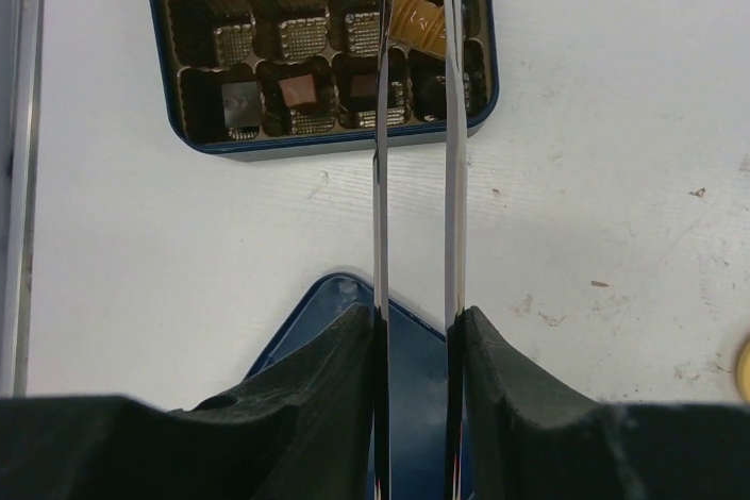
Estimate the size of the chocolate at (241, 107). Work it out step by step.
True size ≈ 2.6 cm
Opposite edges: (240, 82), (243, 126)
Apparent size = √((243 − 240)² + (126 − 82)²) = 44 px
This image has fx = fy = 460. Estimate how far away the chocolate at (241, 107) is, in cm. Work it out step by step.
Depth = focal length × true size / apparent size = 460 × 2.6 / 44 = 27.2 cm
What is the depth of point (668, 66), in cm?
30.6
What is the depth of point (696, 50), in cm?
30.5
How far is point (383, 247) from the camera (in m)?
0.316
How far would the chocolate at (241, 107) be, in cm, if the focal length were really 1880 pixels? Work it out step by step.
Depth = focal length × true size / apparent size = 1880 × 2.6 / 44 = 111.1 cm
